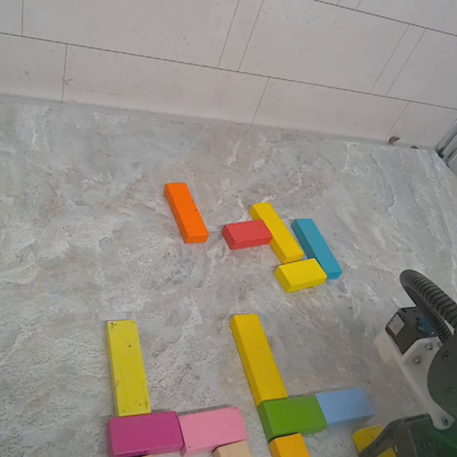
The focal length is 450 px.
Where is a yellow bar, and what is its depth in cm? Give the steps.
Pixel: (123, 332)
Edges: (123, 320), (134, 414)
Span in the image = sqrt((134 - 123)^2 + (414 - 320)^2) = 95 px
Real span ≈ 8.2 cm
Depth = focal length * real span / span in the image = 450 * 8.2 / 95 = 38.8 cm
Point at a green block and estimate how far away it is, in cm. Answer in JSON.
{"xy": [294, 414], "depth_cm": 42.0}
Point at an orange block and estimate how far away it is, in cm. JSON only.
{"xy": [190, 223], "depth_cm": 54.4}
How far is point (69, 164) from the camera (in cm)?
56.3
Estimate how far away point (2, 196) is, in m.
0.496
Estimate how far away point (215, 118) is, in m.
0.743
